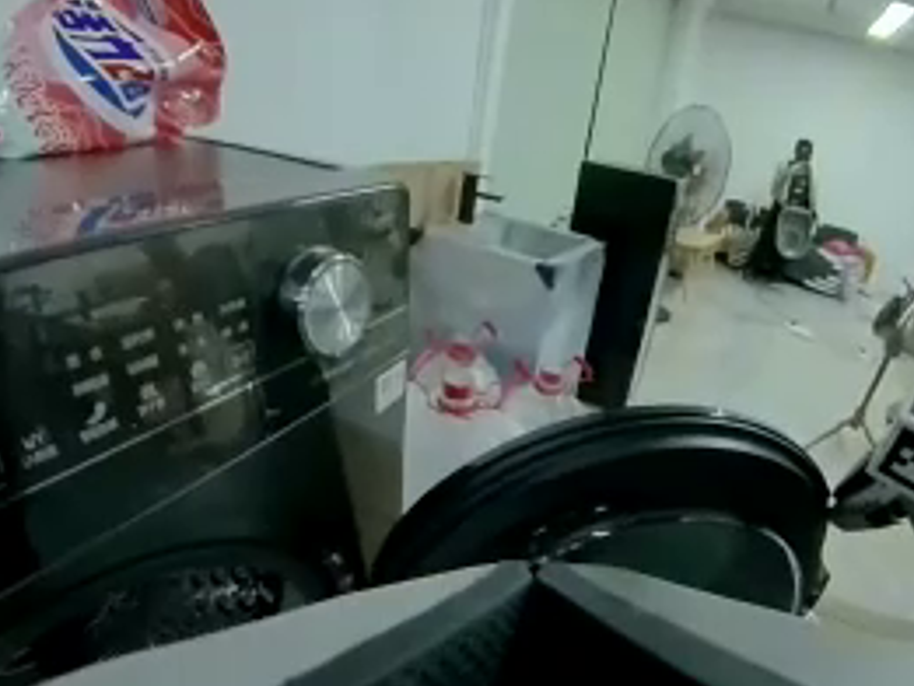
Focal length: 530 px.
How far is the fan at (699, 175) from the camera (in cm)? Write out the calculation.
Real span ~ 67.5 cm
Edge pixels: (677, 118), (712, 209)
Span in the image = sqrt((712 - 677)**2 + (209 - 118)**2) = 97 px
Depth = focal length * real span / span in the image = 530 * 67.5 / 97 = 368.8 cm
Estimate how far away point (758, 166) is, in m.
4.912
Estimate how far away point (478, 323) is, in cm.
159.9
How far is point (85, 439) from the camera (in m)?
0.188
